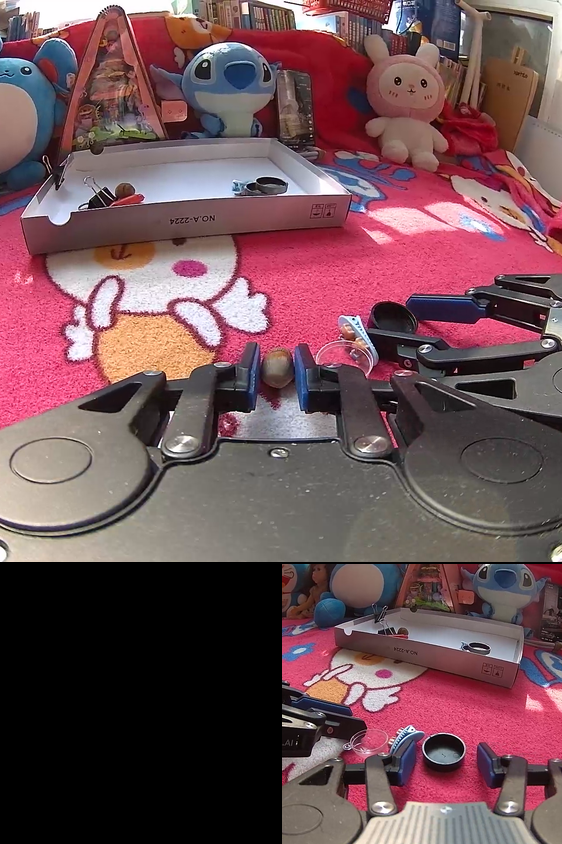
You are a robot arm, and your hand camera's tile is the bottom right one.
Planning a pinch grasp: is the black round cap at x=444, y=751 narrower than the 1 centimetre finger gap?
no

Find the depth of the black round cap at x=444, y=751. (in cm) No need to be exact. Leave out the unit.
17

